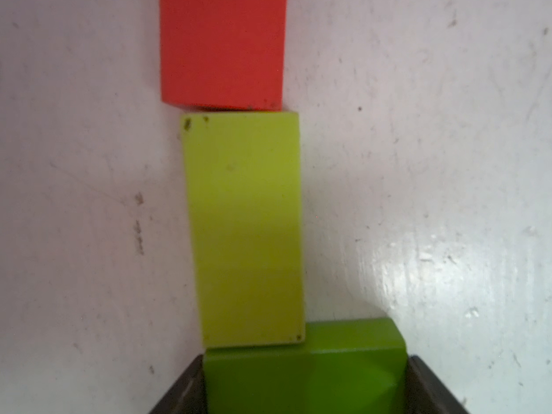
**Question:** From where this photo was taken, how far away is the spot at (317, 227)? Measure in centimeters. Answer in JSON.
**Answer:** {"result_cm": 9.2}

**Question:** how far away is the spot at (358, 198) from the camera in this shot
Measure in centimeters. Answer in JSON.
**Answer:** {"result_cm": 9.0}

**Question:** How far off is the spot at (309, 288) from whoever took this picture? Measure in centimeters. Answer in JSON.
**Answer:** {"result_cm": 9.6}

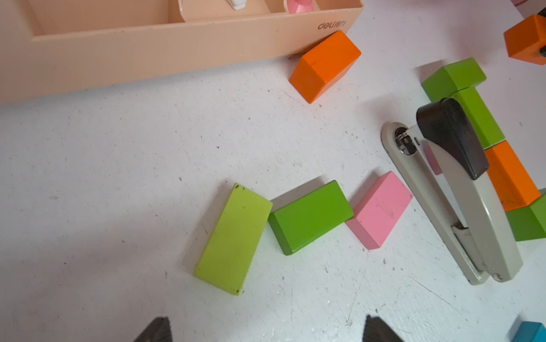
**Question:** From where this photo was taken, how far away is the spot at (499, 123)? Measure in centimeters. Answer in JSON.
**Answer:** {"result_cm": 34.5}

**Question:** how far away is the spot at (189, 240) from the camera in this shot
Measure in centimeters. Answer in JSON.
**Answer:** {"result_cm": 17.2}

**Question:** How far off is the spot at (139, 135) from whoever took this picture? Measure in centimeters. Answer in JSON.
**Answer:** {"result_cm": 18.4}

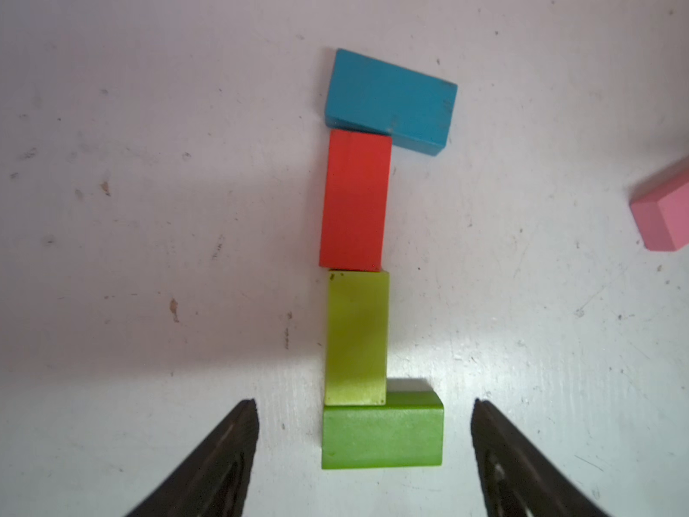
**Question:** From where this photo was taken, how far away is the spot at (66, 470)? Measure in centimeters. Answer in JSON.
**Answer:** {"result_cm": 14.8}

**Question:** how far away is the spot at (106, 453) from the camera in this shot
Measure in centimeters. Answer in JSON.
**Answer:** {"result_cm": 14.8}

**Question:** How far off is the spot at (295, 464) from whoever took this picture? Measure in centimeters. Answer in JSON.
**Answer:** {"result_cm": 15.1}

